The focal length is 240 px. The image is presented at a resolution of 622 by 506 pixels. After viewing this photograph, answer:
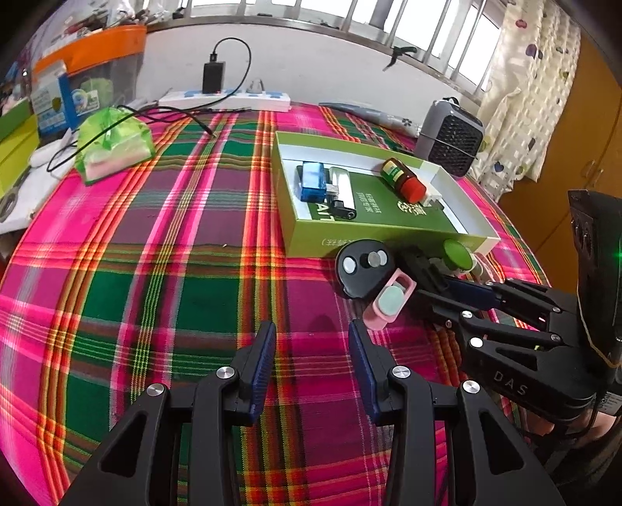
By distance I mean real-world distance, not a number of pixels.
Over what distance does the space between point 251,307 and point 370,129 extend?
1.500ft

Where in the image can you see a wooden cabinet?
(575, 129)

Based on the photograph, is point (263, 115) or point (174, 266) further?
point (263, 115)

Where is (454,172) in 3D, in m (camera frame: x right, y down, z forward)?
(0.249, -0.158, 0.337)

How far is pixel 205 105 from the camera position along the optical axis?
32.8 centimetres

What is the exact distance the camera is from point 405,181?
0.242m

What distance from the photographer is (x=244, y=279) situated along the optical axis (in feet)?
0.485

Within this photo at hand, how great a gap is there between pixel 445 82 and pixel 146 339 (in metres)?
0.940

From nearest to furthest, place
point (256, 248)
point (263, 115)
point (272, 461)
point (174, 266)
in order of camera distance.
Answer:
point (272, 461)
point (174, 266)
point (256, 248)
point (263, 115)

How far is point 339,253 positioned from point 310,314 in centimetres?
4.4

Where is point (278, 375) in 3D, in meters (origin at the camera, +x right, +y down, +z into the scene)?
(-0.016, 0.059, 0.116)

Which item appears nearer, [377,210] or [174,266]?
[174,266]

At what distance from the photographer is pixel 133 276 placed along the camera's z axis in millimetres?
128

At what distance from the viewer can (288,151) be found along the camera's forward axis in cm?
24.3

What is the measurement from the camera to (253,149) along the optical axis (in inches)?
10.04

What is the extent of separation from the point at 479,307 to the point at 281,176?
0.188m

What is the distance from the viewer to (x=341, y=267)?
15.2 centimetres

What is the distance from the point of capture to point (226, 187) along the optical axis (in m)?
0.202
